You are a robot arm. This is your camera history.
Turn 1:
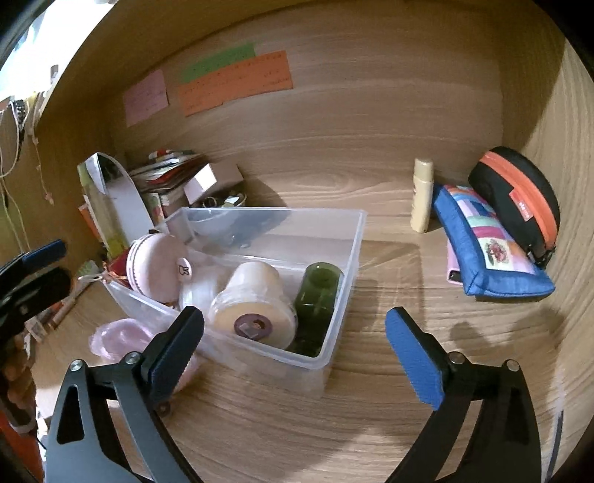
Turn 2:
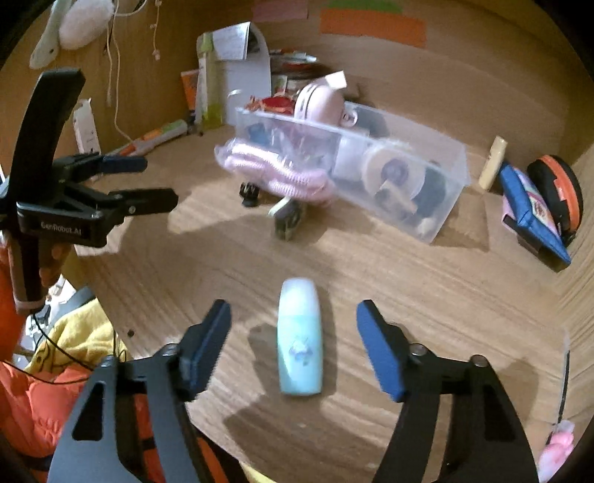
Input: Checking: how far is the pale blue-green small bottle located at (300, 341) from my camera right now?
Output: approx. 4.5in
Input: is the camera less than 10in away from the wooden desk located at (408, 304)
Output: yep
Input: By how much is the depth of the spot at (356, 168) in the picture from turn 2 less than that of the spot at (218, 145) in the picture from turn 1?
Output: 6.1in
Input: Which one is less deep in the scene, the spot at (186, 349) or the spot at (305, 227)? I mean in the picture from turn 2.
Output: the spot at (186, 349)
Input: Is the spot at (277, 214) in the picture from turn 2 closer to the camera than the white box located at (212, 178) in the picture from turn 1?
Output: yep
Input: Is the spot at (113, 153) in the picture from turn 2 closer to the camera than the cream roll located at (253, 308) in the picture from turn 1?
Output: nope
